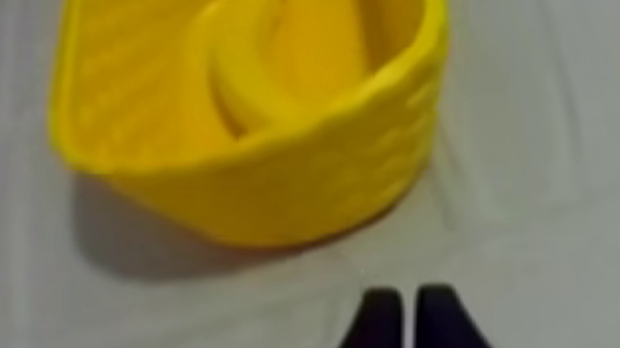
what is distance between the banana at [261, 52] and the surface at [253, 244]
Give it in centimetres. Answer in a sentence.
The distance from the banana at [261, 52] to the surface at [253, 244] is 13.6 centimetres.
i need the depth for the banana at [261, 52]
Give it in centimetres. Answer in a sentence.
The banana at [261, 52] sits 47.9 centimetres from the camera.
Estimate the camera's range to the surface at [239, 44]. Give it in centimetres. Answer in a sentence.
The camera sees the surface at [239, 44] at a depth of 48.4 centimetres.
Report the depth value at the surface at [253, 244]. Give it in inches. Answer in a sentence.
The range from the camera to the surface at [253, 244] is 15.9 inches.
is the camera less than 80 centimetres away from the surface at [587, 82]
Yes.
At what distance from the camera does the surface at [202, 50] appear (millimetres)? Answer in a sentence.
The estimated depth of the surface at [202, 50] from the camera is 495 millimetres.
